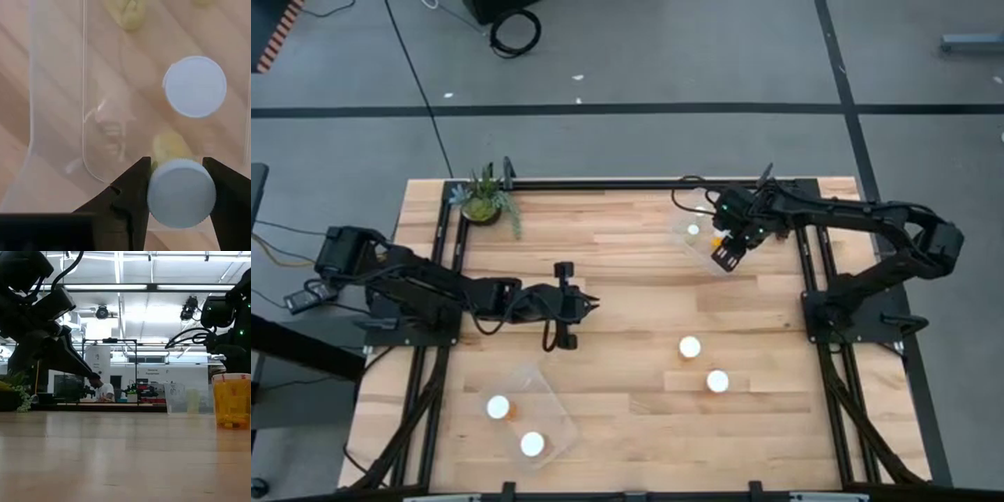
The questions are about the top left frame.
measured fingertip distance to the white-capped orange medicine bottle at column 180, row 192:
0.028 metres
